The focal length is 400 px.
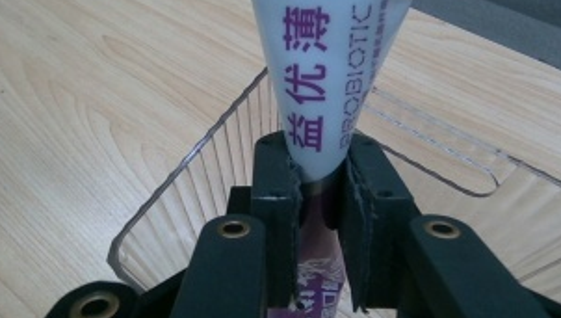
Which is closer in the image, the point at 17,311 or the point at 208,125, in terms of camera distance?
the point at 17,311

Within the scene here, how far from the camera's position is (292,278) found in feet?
0.270

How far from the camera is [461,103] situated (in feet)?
0.928

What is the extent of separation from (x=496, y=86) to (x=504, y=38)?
3.673 ft

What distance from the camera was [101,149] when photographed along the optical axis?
24.9 cm

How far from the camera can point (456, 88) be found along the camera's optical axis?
0.290 meters

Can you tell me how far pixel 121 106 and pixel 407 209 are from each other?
0.771 feet

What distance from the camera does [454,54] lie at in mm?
310

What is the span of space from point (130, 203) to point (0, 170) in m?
0.084

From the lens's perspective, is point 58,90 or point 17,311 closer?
point 17,311

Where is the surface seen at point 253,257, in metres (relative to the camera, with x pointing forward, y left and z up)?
(0.065, 0.004, -0.016)

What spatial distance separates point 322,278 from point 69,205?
18.3 centimetres

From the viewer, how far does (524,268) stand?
0.430 feet

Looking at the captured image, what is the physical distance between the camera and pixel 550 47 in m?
1.211

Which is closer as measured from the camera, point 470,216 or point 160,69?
point 470,216

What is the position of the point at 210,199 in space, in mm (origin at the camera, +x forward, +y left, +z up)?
(138, 24, -14)

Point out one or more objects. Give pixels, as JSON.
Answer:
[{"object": "clear ribbed cup", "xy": [192, 186]}, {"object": "tube", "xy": [331, 19]}]

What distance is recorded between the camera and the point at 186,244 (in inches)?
5.42
